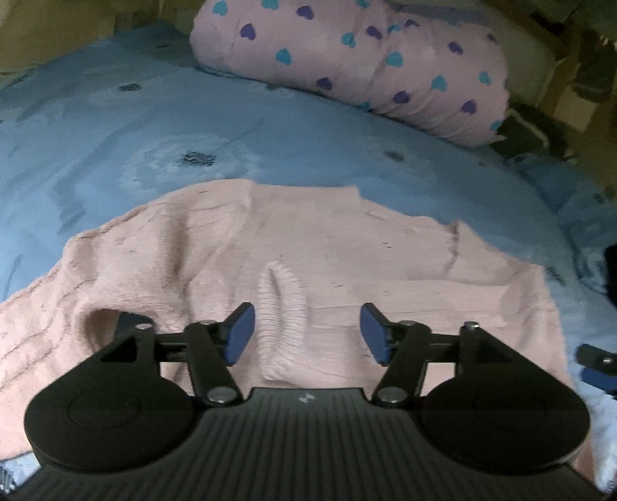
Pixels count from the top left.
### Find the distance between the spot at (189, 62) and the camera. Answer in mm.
695 mm.

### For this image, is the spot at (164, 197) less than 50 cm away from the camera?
Yes.

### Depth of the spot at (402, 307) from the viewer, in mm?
233 mm.

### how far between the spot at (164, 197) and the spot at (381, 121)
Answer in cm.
58.3 cm.

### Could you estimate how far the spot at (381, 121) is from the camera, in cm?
64.9 cm.

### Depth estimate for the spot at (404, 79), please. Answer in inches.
22.4 in.

